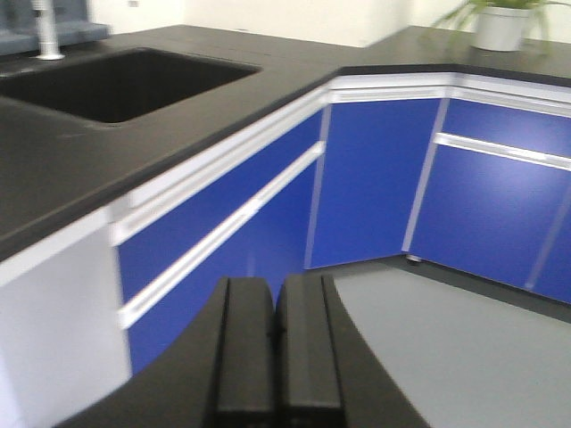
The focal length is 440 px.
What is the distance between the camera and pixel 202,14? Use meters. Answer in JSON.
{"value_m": 1.56}

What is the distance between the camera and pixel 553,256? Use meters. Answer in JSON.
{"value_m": 1.36}

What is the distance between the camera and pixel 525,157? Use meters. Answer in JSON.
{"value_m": 1.28}

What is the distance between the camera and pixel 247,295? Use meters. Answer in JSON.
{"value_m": 0.11}

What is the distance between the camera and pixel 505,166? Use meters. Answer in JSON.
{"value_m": 1.31}

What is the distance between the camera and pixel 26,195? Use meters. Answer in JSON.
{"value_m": 0.49}

